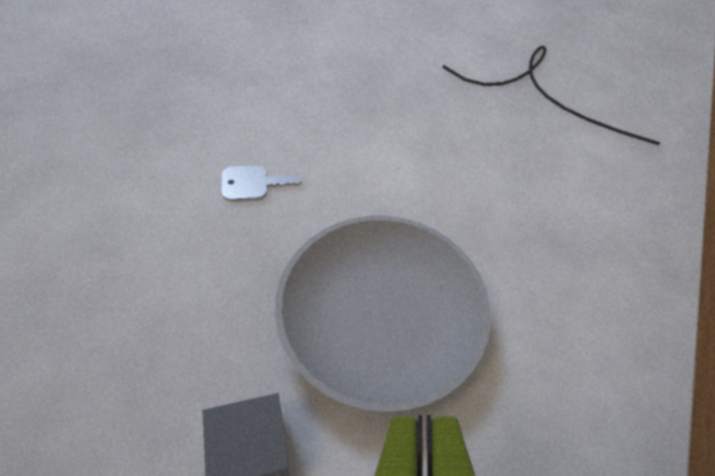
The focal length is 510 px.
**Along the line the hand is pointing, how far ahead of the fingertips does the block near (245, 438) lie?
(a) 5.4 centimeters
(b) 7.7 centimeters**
a

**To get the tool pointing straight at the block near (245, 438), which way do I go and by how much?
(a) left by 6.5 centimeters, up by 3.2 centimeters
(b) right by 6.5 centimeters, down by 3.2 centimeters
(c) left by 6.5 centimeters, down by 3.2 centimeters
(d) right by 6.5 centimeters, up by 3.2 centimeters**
c

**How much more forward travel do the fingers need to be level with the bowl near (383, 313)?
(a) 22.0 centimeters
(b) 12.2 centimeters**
b

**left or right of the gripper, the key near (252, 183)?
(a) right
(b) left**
b

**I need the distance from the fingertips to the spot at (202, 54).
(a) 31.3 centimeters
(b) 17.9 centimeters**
a

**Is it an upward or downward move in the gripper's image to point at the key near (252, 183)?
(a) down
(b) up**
b

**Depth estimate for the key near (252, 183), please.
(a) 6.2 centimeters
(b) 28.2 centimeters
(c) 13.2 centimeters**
b

